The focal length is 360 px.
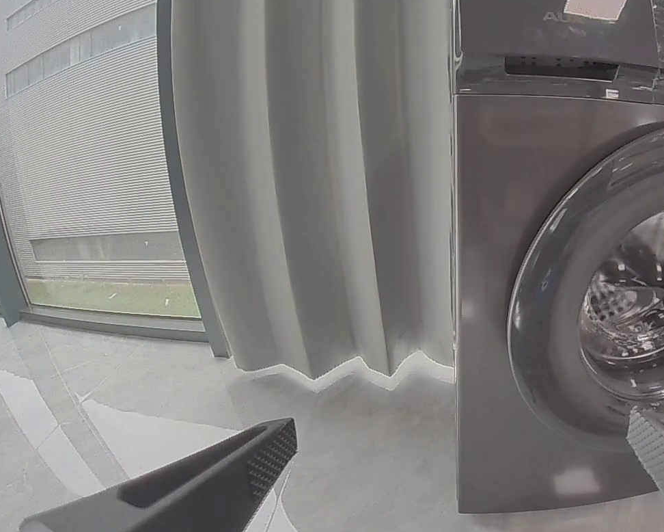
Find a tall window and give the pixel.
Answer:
(74, 100)

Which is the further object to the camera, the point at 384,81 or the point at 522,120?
the point at 384,81

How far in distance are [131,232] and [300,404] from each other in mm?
965

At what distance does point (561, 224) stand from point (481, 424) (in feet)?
1.066

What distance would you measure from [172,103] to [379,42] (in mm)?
592

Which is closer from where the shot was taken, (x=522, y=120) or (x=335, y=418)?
(x=522, y=120)

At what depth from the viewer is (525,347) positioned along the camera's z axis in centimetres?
35.7

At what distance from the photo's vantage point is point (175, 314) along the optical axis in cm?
152.6

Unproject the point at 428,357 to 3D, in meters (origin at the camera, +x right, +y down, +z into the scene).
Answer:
(0.267, 0.268, 0.989)

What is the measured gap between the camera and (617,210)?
276 mm

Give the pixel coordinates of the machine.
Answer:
[632, 237]

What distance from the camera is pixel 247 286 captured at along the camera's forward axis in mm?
1040

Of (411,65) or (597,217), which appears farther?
(411,65)

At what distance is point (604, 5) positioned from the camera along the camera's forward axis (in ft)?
0.746

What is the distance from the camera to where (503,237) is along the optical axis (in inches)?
14.02

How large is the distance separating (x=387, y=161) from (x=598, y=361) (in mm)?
605

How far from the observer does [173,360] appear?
1296 millimetres

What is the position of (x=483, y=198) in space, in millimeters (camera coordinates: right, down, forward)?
(158, -72, 347)

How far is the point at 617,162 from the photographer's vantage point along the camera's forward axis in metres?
0.254
